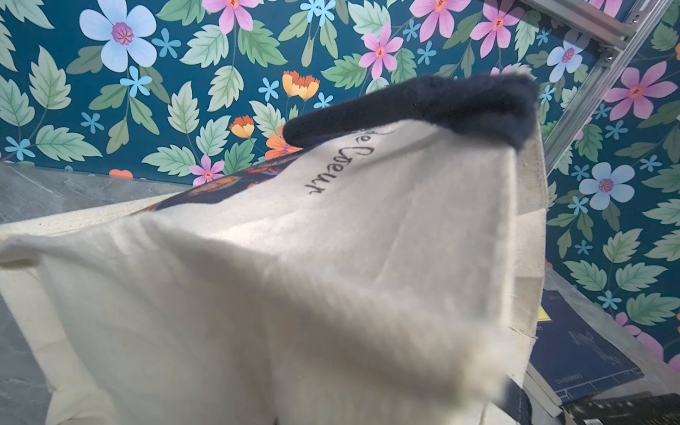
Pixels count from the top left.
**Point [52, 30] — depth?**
35.2 centimetres

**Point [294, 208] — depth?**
8.1 centimetres

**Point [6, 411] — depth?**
18.0 centimetres

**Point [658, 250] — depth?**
59.0 centimetres

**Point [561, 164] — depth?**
72.2 centimetres

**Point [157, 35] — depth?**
39.4 centimetres

